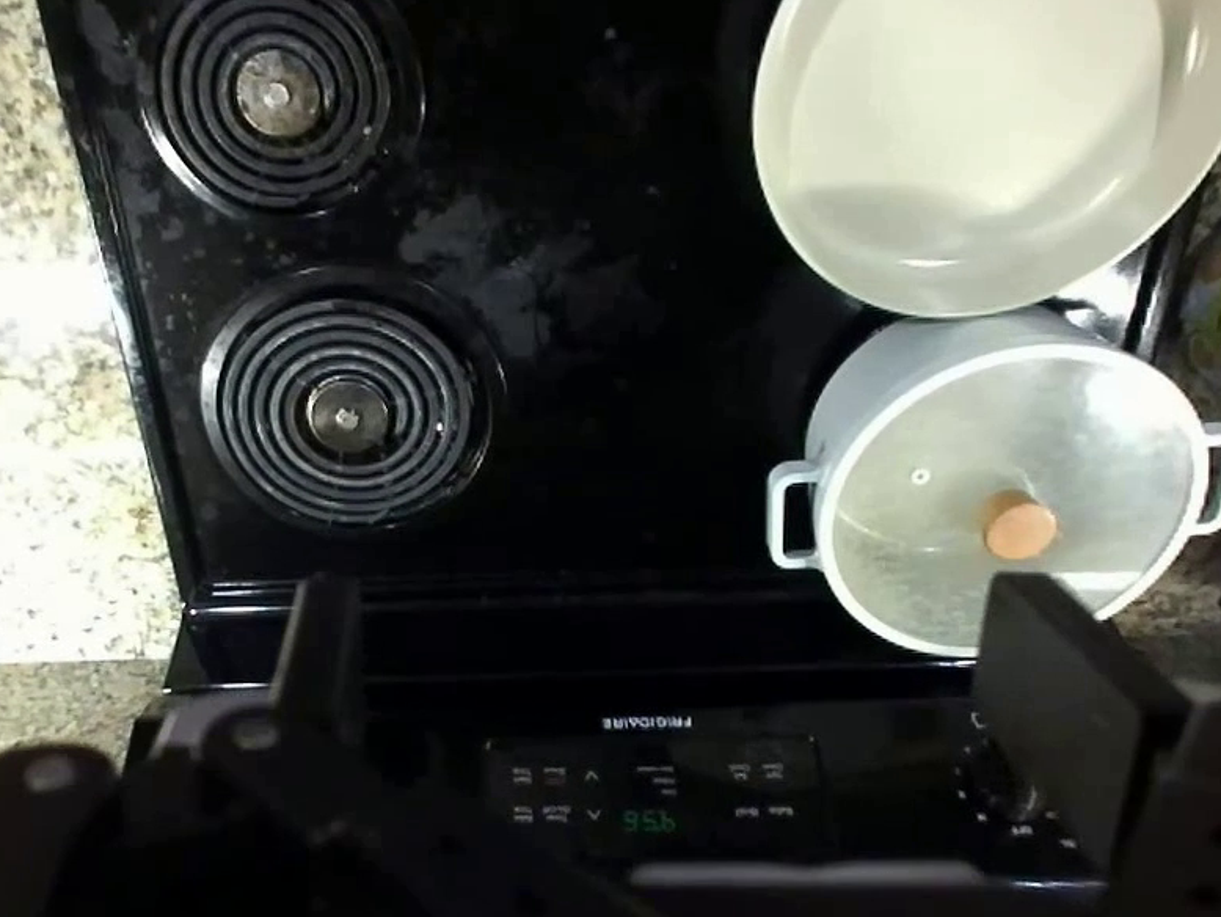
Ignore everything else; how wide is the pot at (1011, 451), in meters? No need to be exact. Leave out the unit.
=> 0.24
